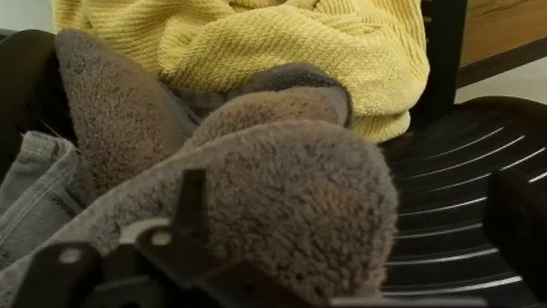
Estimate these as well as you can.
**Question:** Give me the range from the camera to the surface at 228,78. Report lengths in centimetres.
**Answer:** 44.3

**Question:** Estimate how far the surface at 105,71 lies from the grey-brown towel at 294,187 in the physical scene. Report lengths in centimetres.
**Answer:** 21.3

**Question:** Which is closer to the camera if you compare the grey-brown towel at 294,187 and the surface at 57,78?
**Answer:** grey-brown towel at 294,187

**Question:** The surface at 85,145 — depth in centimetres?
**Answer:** 28.3

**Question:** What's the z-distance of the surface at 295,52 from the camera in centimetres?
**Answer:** 42.4

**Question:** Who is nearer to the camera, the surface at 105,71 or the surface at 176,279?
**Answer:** surface at 176,279

